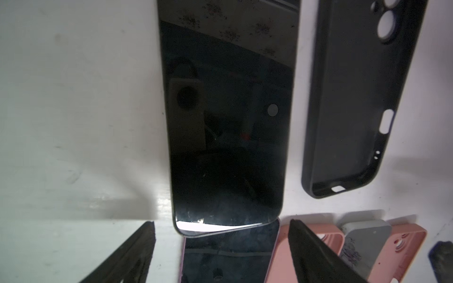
forward gap from the gripper tips along the gripper's pointing direction to the pink case near 403,244 - 6.8 cm
the pink case near 403,244 height off gripper centerline, wrist view - 12.4 cm down
the pink case near 403,244 left or right of hand - right
